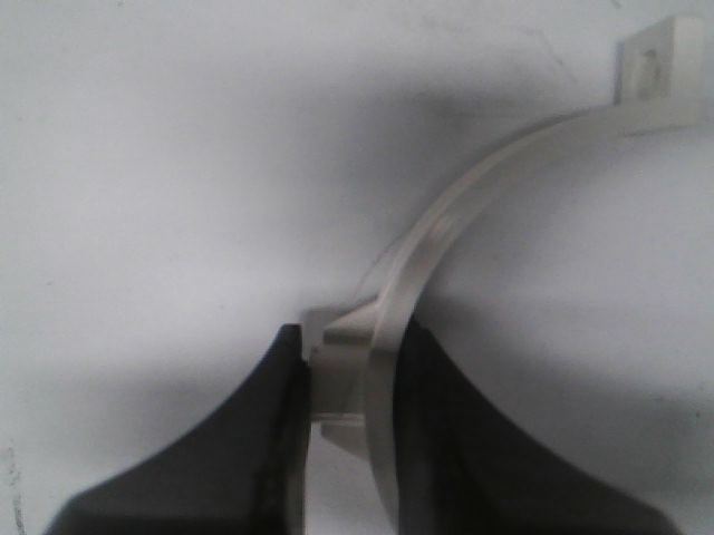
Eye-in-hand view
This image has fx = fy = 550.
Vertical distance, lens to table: 12.8 centimeters
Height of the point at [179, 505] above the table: 7.4 centimeters
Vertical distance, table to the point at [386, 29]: 0.0 centimeters
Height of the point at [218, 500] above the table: 7.2 centimeters
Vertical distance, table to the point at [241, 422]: 5.0 centimeters
